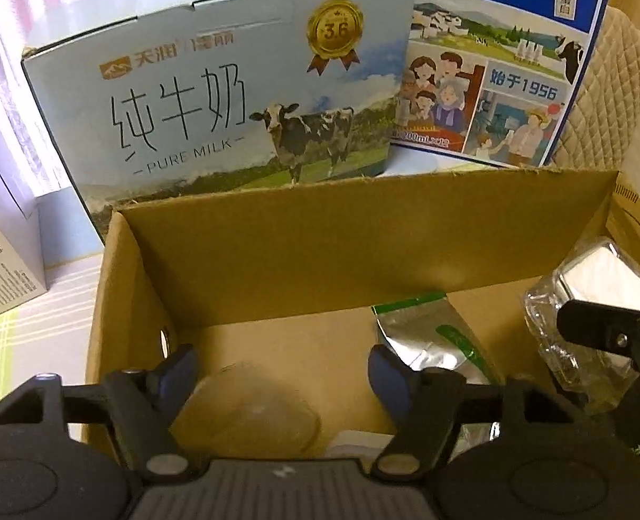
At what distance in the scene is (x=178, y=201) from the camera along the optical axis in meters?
0.176

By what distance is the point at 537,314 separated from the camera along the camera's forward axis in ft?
0.536

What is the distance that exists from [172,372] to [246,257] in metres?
0.112

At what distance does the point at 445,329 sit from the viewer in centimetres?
24.5

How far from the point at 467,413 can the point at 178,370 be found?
8.7 cm

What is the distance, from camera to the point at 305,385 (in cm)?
25.3

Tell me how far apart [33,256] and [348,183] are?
27.6 cm

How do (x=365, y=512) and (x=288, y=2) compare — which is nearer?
(x=365, y=512)

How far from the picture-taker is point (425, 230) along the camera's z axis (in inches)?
9.01

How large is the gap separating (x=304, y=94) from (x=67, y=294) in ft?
0.825

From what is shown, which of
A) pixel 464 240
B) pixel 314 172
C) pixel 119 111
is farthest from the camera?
pixel 314 172

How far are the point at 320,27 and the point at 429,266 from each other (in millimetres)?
177

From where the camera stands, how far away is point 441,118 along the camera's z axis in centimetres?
37.5

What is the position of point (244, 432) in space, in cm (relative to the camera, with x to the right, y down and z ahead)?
(-4.6, 11.0, 23.0)

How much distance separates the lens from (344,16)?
0.757 ft

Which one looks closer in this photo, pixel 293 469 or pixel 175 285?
pixel 293 469

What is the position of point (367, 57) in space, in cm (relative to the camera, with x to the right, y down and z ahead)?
(3.8, -15.1, 26.6)

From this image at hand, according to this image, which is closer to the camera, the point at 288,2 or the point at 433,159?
the point at 288,2

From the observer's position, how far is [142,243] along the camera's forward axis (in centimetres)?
19.1

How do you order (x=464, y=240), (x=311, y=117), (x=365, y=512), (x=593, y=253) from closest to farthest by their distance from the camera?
(x=365, y=512)
(x=593, y=253)
(x=464, y=240)
(x=311, y=117)

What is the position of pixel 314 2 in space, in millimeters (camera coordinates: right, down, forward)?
(0, -163, 213)

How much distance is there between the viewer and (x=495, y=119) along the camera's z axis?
360 mm

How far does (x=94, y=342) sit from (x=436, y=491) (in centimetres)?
13.1
